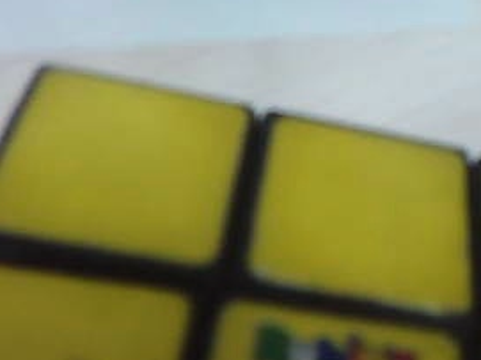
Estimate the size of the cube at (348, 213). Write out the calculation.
Real size ≈ 1.7 cm
Edge pixels: (257, 197), (468, 235)
Apparent size = √((468 − 257)² + (235 − 197)²) = 214 px
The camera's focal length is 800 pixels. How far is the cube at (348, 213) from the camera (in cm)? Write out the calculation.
Depth = focal length × real size / apparent size = 800 × 1.7 / 214 = 6.4 cm
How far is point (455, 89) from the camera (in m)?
0.195
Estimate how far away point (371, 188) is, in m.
0.066
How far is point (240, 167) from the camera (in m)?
0.065
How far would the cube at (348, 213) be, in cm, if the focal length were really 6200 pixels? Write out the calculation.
Depth = focal length × real size / apparent size = 6200 × 1.7 / 214 = 49.3 cm
